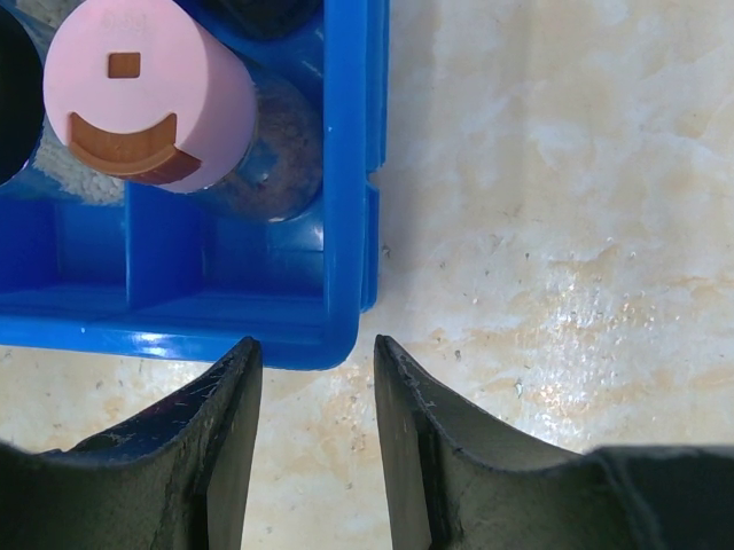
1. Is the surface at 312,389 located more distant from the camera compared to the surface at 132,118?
yep
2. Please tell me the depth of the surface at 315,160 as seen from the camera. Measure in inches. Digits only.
8.5
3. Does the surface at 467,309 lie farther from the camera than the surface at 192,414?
yep
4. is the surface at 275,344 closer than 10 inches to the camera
yep
